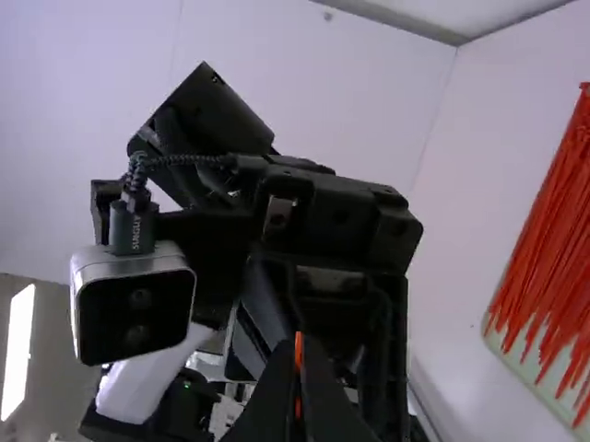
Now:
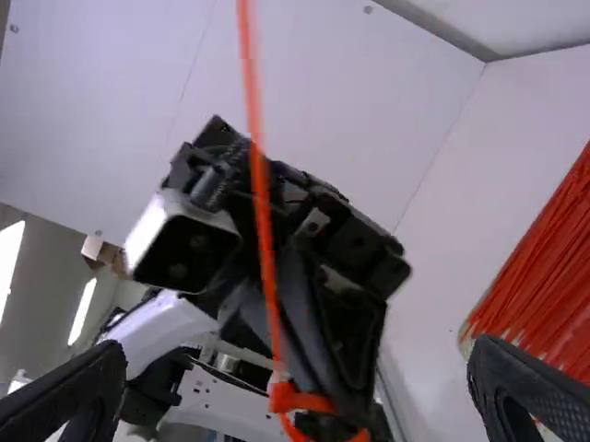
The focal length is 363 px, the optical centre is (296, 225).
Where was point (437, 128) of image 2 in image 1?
[420, 120]
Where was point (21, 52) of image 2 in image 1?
out of view
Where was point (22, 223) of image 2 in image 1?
[31, 286]
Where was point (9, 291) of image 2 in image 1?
[29, 356]
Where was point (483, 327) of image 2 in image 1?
[507, 315]
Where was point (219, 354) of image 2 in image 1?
[243, 383]
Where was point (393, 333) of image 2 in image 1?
[415, 337]
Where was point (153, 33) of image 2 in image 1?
[121, 79]
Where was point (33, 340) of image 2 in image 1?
[60, 402]
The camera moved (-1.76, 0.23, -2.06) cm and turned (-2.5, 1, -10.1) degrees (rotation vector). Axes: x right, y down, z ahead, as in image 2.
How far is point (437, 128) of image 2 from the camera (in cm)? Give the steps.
Match in image 1: (420, 120)
Lens distortion: small
Without the rotation = (420, 120) rotated by (2.5, -1, 10.1) degrees = (432, 127)
Parallax in x = 432 - 437 = -5 px, too small to triangulate
Depth by eye ≈ 86.2 cm
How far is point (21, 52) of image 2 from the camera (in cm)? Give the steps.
Match in image 1: out of view, so can't triangulate
Depth by eye ≈ 76.2 cm
